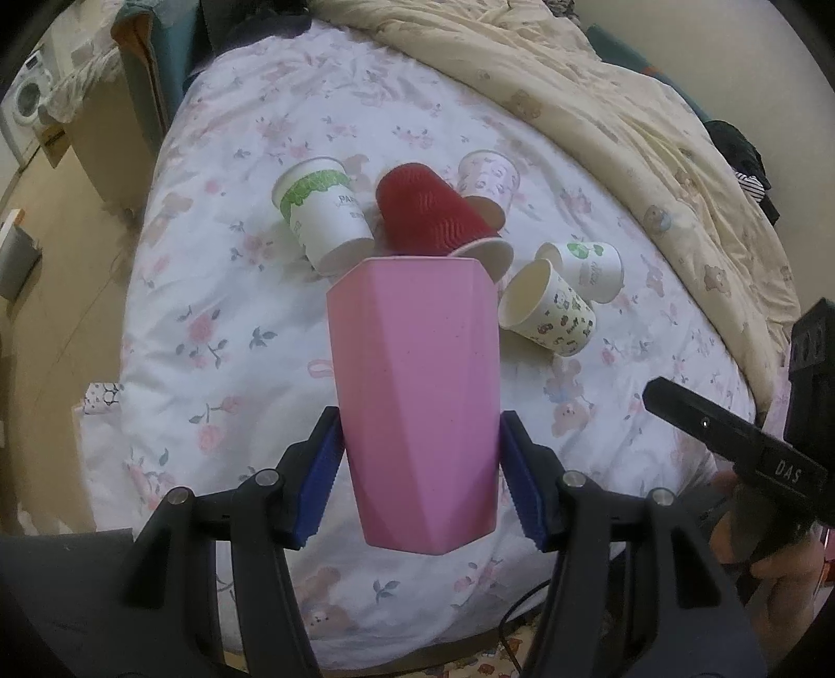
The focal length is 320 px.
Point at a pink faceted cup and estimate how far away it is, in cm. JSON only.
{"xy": [418, 402], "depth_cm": 9.1}
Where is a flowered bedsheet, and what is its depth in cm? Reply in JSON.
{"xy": [218, 324], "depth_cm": 21.2}
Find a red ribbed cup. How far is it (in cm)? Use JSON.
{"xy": [431, 214], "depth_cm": 22.8}
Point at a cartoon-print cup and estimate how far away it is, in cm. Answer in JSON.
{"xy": [548, 311], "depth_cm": 23.5}
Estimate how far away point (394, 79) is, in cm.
40.4
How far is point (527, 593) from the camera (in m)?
0.193
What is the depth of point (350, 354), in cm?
10.1
